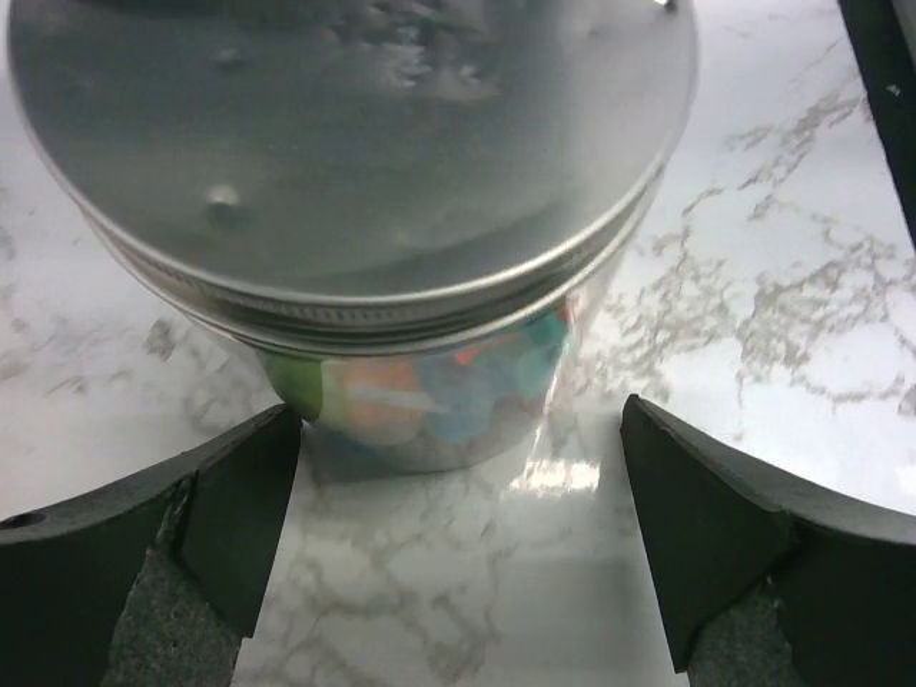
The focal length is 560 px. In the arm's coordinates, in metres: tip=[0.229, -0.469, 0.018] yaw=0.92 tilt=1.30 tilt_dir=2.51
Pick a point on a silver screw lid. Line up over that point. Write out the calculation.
Silver screw lid: at (358, 143)
Going straight down, the gripper lands at: (460, 415)
Error right in the image ~ -0.005 m
Error up in the image ~ 0.005 m
Image right, in the arm's axes = (cos(yaw), sin(yaw)) = (cos(0.92), sin(0.92)) = (0.606, 0.796)
Image up, in the arm's axes = (-sin(yaw), cos(yaw)) = (-0.796, 0.606)
Move = error right * image right + error up * image up = -0.005 * (0.606, 0.796) + 0.005 * (-0.796, 0.606) = (-0.007, -0.001) m
Goal = tip + move = (0.229, -0.469) + (-0.007, -0.001) = (0.222, -0.470) m
Distance to move = sqrt((-0.007)**2 + (-0.001)**2) = 0.007 m
Lined up already (within 0.02 m)? 0.007 < 0.02, so yes
